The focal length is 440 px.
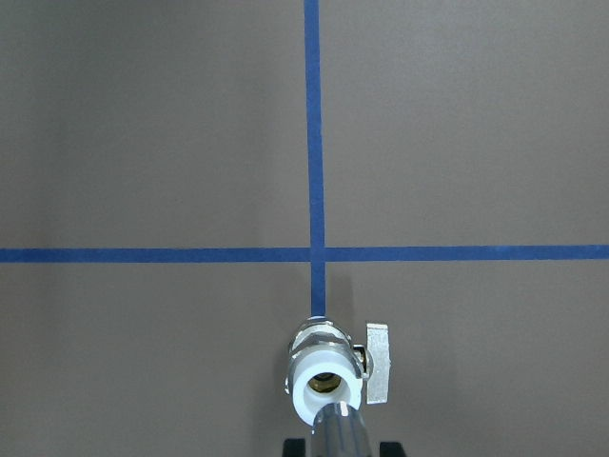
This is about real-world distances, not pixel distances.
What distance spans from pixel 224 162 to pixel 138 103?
0.238 feet

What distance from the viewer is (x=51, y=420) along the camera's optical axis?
12.31 inches

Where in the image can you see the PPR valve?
(326, 377)

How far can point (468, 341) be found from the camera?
1.000ft

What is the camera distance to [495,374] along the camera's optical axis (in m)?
0.30

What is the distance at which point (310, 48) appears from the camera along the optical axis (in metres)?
0.30

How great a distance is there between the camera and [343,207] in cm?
30.4

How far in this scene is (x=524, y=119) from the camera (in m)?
0.30

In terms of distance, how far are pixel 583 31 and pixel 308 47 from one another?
0.19 meters

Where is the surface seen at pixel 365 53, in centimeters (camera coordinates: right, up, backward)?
(4.2, 11.9, -30.1)

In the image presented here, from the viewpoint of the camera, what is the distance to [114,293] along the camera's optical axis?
0.31 m

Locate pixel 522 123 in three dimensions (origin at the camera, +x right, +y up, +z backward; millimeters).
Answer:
(149, 71, -300)

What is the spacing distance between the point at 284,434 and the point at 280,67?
25.7 cm

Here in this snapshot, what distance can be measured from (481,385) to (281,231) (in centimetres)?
17.6

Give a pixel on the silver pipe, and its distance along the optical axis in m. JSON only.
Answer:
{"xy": [341, 427], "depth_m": 0.161}

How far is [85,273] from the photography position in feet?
1.01
